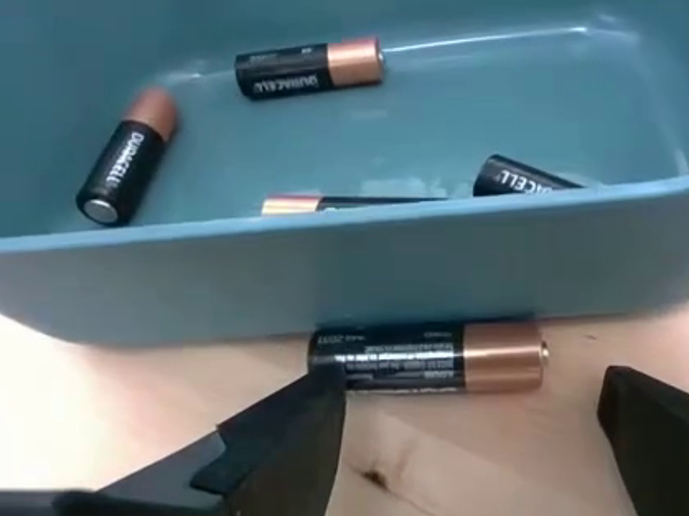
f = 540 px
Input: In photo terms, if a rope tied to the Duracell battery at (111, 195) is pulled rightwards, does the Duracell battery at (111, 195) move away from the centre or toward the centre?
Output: Toward the centre.
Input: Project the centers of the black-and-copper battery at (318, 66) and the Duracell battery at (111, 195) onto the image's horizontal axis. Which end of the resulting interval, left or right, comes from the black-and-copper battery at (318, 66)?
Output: Right.
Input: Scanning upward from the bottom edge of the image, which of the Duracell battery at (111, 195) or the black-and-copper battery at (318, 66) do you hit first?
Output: The Duracell battery.
